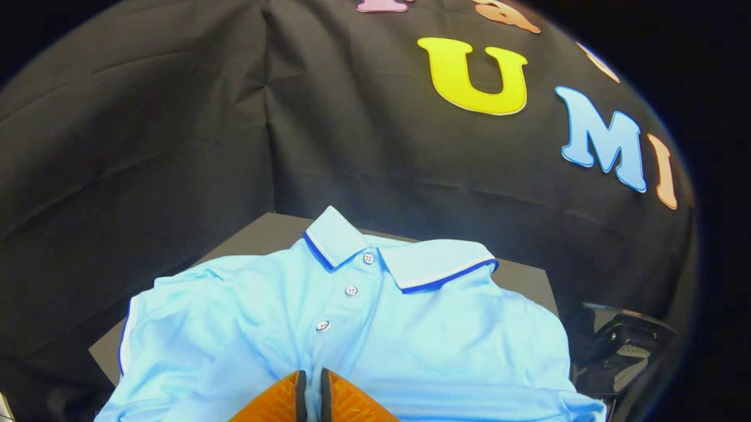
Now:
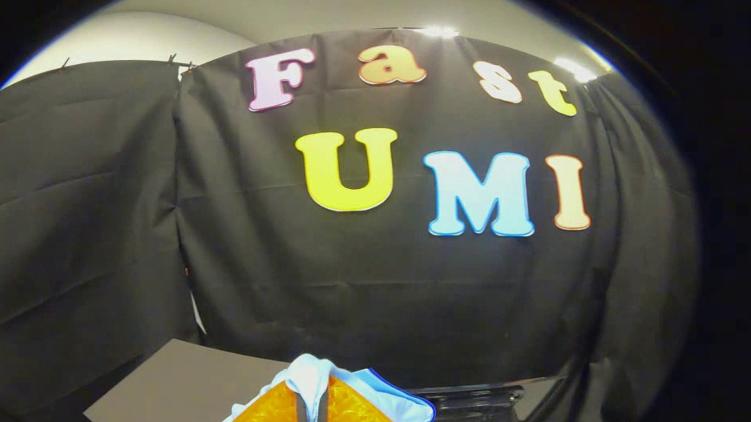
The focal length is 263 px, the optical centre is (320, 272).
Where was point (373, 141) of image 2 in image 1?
[504, 58]
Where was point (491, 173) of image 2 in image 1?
[614, 124]
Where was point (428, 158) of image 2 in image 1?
[559, 89]
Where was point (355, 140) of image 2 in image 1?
[485, 52]
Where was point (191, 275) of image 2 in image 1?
[277, 163]
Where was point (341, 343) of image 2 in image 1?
hidden
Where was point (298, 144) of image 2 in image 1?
[421, 42]
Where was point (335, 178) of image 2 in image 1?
[465, 78]
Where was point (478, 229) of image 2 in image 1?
[605, 168]
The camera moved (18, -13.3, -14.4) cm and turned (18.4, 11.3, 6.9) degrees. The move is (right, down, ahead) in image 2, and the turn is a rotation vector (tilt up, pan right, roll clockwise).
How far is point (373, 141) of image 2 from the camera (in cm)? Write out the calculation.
Match in image 1: (504, 58)
Lens distortion: too large to triangulate
Estimated depth ≈ 74.6 cm
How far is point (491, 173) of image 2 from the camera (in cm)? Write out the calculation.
Match in image 1: (614, 124)
Lens distortion: too large to triangulate
Estimated depth ≈ 63.8 cm
